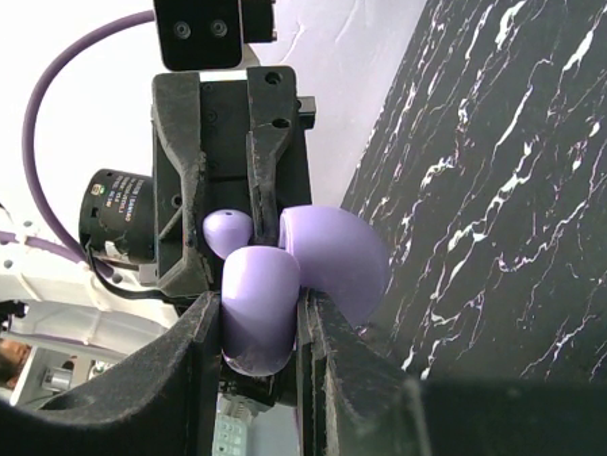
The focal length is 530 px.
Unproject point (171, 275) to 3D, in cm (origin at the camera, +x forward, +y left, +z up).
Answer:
(20.2, 5.1, -1.8)

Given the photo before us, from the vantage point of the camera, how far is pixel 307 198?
236 millimetres

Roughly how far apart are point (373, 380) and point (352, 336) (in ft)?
0.08

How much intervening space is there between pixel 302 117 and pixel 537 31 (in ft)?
0.83

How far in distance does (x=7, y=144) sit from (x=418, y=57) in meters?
0.58

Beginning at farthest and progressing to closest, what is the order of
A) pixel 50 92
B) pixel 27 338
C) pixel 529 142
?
pixel 50 92
pixel 27 338
pixel 529 142

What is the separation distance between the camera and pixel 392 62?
2.447 feet

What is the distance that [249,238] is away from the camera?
0.16m

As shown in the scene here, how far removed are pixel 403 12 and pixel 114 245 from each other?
56.6 cm

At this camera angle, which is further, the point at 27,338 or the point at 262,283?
the point at 27,338

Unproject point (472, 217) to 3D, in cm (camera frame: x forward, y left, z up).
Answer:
(42.0, -13.3, 0.8)

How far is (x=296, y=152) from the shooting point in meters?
0.24

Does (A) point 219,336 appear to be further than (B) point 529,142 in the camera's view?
No

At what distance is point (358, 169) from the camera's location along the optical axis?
76.6 centimetres

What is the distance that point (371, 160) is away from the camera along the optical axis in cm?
72.1

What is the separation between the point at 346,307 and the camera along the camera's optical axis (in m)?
0.14

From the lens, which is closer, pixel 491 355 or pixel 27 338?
pixel 491 355

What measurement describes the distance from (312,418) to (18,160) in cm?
78.9

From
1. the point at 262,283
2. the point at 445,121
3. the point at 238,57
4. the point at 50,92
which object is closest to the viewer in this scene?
the point at 262,283

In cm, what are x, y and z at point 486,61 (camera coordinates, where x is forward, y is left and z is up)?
(48.0, -16.3, 14.8)

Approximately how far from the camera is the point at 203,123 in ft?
0.80

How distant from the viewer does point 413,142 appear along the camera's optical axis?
591 millimetres

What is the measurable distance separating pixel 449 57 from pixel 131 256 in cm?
40.6
